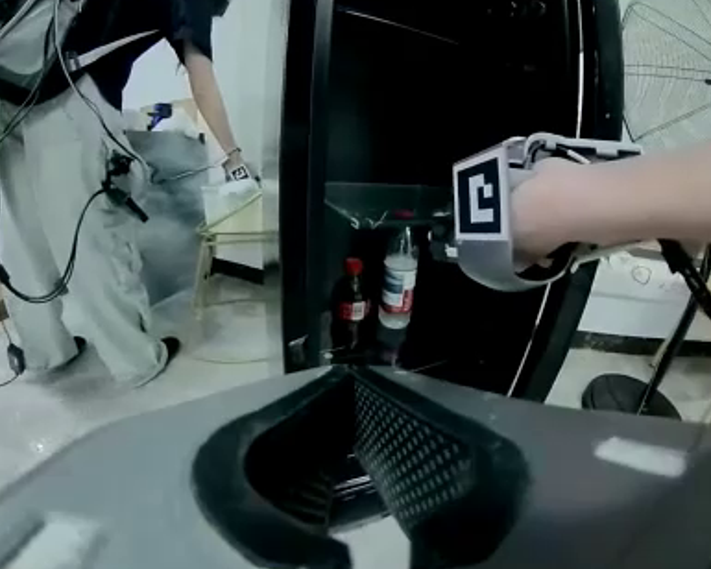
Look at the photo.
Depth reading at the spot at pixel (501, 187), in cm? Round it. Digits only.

13

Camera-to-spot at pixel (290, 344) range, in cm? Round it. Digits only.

26

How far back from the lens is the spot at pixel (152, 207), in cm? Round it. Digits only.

103

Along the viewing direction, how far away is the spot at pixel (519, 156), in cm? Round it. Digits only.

16

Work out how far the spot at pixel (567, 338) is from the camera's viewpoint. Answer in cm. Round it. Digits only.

36

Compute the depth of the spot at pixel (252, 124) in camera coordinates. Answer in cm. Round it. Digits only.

128

